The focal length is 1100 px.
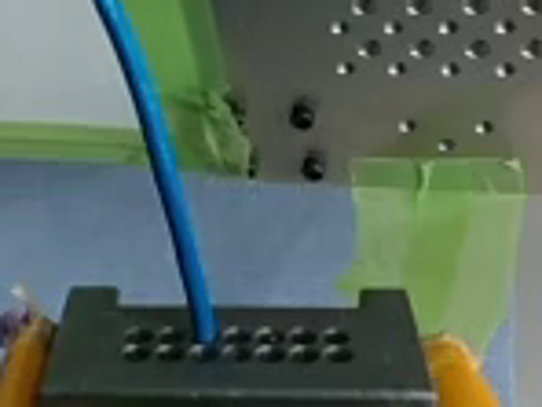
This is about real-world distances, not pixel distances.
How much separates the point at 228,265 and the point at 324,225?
0.065m

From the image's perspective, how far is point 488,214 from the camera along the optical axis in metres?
0.469

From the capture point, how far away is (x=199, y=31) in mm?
430

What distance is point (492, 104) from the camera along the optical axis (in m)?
0.430

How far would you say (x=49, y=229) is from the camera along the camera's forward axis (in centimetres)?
62.8

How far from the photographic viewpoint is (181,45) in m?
0.439

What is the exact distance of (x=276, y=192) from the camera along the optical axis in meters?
0.598

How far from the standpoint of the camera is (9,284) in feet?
2.113

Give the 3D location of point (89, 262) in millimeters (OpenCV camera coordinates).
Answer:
(-106, 34, 637)

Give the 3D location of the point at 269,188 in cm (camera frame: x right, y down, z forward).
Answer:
(-0.1, -0.8, 59.6)

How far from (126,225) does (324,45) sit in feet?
0.784

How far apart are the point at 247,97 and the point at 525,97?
0.110 metres

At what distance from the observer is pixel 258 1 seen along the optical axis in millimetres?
414
